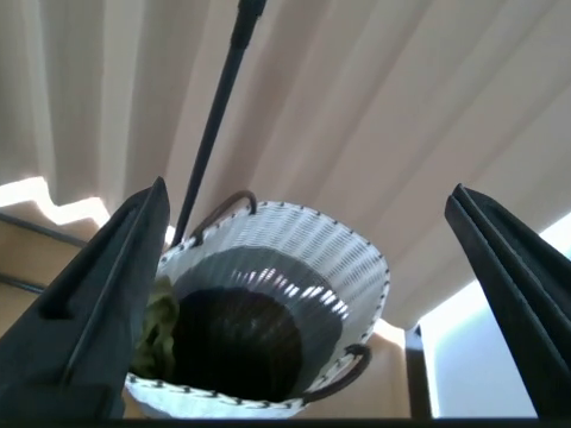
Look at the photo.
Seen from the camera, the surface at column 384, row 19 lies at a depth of 68.5 centimetres.
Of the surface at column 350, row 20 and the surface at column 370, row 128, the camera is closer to the surface at column 350, row 20.
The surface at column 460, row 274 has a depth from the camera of 107.2 centimetres.
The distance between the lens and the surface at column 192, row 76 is 78.8 centimetres.
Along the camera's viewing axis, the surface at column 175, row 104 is 84.0 centimetres out.
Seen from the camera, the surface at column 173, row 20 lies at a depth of 70.8 centimetres.
